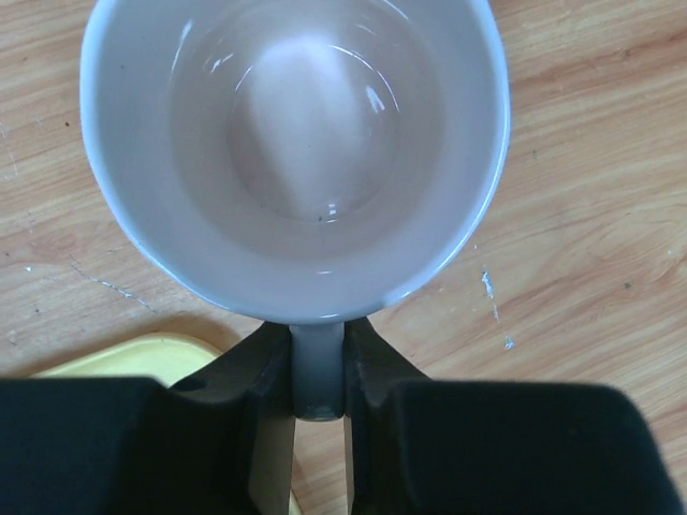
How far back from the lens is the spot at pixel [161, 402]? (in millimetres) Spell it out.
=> thirty-six millimetres
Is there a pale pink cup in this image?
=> yes
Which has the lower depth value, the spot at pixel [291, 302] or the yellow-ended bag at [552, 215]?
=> yellow-ended bag not visible
